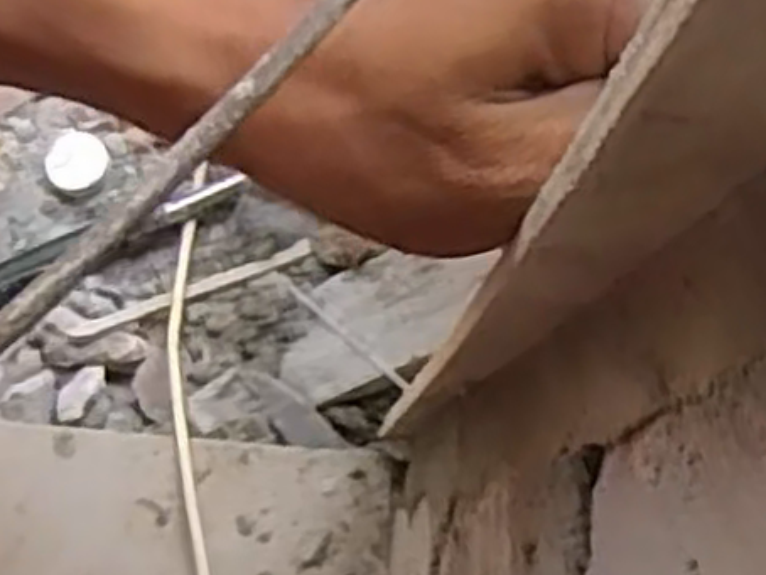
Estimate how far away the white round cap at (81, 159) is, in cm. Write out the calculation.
Endpoints: (42, 163), (111, 163)
Actual size ≈ 4.4 cm
Size in pixels = 111 - 42 = 69 px
Focal length ≈ 1210 px
Distance = focal length × actual size / size in pixels = 1210 × 4.4 / 69 = 77.2 cm
